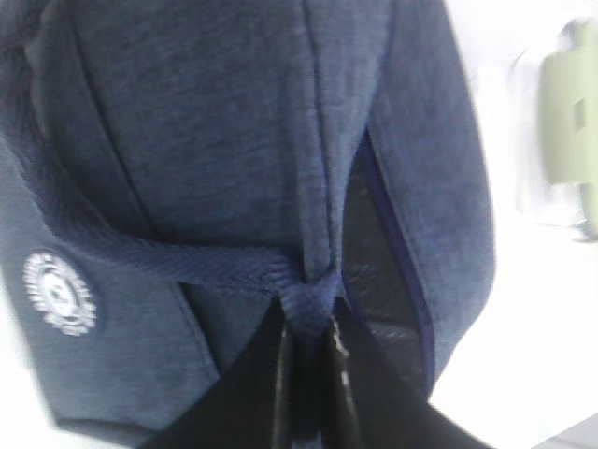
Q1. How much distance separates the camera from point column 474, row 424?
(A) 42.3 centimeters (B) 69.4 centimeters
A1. A

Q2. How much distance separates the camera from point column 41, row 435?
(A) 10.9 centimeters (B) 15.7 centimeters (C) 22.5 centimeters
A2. C

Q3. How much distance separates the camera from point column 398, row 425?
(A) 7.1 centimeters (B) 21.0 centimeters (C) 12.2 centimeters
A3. A

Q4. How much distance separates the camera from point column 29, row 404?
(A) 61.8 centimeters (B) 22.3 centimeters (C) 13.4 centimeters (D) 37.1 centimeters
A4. B

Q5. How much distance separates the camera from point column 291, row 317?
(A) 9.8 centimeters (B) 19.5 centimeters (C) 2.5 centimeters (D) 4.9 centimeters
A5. A

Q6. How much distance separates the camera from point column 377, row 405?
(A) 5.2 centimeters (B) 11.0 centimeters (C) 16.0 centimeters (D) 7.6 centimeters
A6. D

